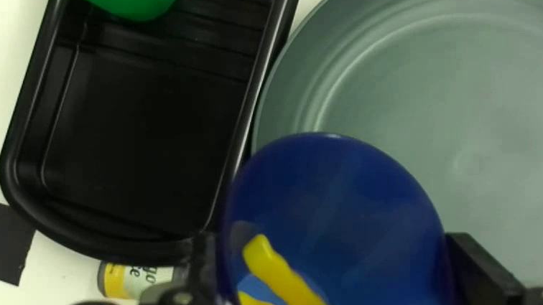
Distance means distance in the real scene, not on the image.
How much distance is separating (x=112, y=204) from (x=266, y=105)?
0.395 feet

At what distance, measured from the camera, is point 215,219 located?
321 millimetres

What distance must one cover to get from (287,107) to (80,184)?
14.5 cm

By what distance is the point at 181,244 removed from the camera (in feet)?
0.993

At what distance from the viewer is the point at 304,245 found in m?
0.198

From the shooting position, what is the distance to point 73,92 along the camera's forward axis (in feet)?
1.143

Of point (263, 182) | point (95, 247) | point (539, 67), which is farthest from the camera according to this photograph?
point (539, 67)

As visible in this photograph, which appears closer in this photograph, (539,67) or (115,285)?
(115,285)

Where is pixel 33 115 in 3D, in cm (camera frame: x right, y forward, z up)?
(-15.1, 32.5, 2.4)

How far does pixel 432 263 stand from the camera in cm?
16.5

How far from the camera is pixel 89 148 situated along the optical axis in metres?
0.342

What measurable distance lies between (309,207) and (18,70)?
26.4cm

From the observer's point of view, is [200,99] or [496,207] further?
[200,99]

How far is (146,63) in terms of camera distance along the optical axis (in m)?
0.348

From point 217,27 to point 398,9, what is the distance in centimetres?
11.3

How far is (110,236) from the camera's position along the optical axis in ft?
1.009

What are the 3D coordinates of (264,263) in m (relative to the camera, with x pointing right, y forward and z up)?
(-0.003, 0.197, -0.042)

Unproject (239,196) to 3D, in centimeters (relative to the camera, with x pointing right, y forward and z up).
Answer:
(-1.0, 16.7, -1.4)

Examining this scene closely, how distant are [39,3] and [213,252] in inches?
11.57

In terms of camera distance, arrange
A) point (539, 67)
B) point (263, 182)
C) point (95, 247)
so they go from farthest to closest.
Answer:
point (539, 67), point (95, 247), point (263, 182)

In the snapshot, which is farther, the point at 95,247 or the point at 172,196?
the point at 172,196

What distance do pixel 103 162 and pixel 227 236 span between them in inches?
8.31

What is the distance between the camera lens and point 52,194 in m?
0.337
